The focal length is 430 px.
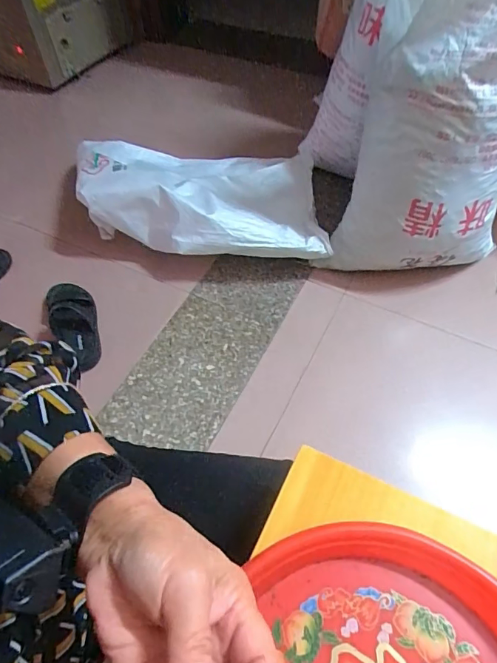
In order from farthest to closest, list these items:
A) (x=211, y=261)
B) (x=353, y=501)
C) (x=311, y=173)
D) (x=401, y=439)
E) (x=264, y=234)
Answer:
(x=311, y=173) → (x=211, y=261) → (x=264, y=234) → (x=401, y=439) → (x=353, y=501)

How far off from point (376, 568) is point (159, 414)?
64.9 cm

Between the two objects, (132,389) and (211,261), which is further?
(211,261)

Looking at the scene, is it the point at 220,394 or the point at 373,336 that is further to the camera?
the point at 373,336

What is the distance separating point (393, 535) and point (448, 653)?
2.92 inches

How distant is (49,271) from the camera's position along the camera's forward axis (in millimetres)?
1174

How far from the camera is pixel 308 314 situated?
1.060 metres

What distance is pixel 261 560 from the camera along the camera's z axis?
0.944 feet

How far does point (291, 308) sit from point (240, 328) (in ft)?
0.453

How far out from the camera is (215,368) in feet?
3.171

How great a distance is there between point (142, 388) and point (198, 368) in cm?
12.8

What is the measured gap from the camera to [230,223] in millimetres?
1006

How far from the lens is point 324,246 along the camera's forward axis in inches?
42.20

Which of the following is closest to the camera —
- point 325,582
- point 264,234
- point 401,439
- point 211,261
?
point 325,582

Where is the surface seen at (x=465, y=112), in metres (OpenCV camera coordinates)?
(0.421, -0.424, 0.842)

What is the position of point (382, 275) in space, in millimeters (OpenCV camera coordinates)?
(344, -143, 1113)

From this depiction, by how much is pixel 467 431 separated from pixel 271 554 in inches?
30.19

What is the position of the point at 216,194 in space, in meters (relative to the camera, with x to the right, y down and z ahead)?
(-0.079, -0.338, 1.067)

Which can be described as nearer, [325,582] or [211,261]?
[325,582]

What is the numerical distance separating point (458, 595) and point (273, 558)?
12.6 cm

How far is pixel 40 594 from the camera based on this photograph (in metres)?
0.225

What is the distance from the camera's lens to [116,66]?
4.731 feet

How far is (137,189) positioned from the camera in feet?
3.289
